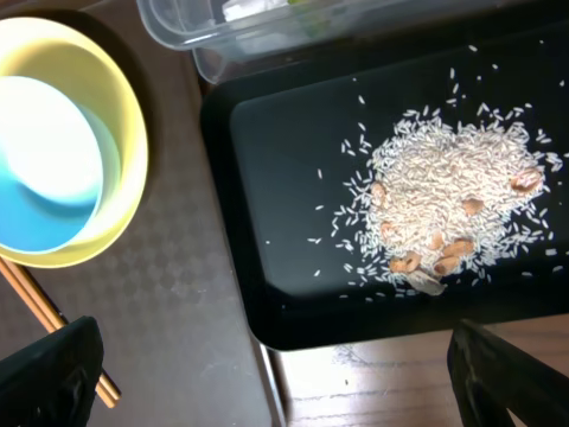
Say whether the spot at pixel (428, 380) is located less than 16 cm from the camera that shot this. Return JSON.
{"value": false}
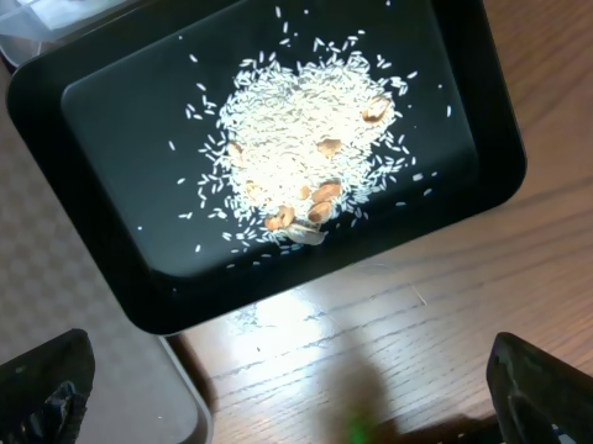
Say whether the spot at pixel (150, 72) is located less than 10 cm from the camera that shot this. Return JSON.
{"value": false}
